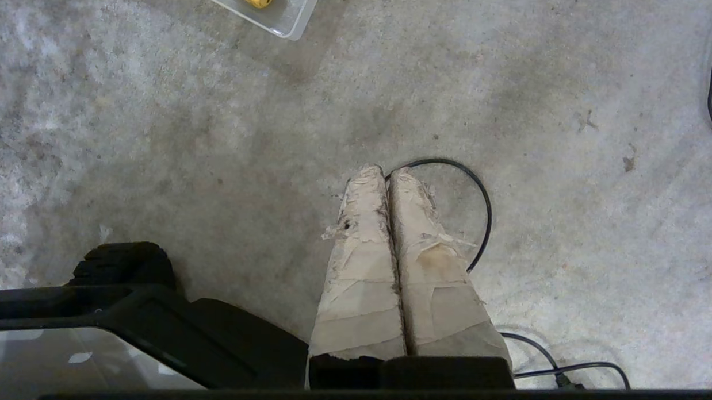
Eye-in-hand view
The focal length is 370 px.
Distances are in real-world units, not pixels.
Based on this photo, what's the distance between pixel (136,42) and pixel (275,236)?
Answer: 31.5 cm
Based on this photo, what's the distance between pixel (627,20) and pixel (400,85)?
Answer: 29.2 cm
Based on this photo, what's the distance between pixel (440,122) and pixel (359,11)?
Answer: 17.2 cm
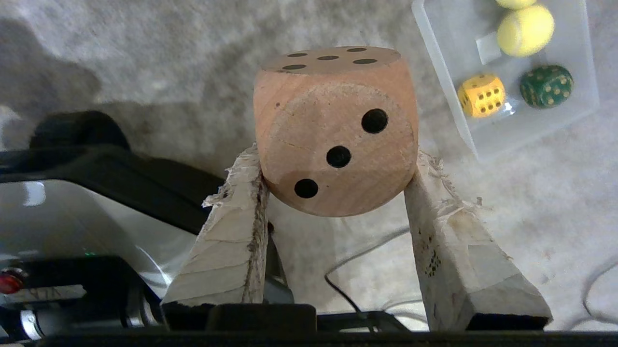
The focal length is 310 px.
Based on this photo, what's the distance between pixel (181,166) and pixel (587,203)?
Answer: 78.9 cm
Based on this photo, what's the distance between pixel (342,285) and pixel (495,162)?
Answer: 40.7 cm
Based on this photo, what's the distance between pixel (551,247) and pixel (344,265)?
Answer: 45.8 cm
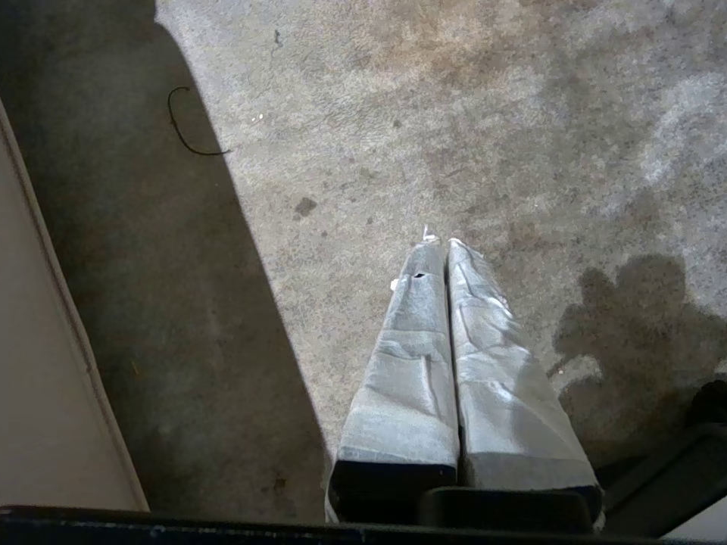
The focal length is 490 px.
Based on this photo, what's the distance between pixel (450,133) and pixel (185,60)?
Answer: 31.7 cm
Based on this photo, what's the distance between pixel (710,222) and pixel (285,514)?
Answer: 59.2 cm
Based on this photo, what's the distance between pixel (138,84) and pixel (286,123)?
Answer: 18.1 cm
